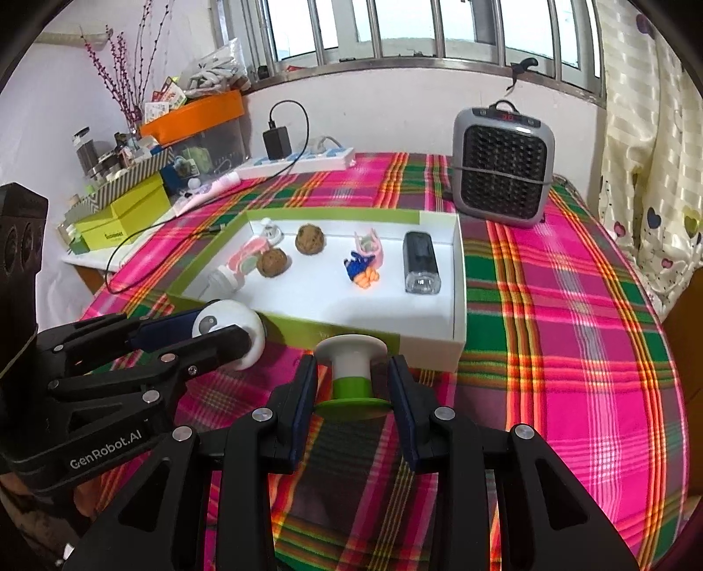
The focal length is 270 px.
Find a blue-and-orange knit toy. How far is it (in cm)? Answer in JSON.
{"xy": [360, 270], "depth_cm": 22.1}
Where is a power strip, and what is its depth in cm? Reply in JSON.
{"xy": [338, 159], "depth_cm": 43.8}
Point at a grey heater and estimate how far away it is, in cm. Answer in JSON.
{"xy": [504, 151], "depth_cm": 21.7}
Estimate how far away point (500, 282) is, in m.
0.213
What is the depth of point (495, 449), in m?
0.062
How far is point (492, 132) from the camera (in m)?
0.211
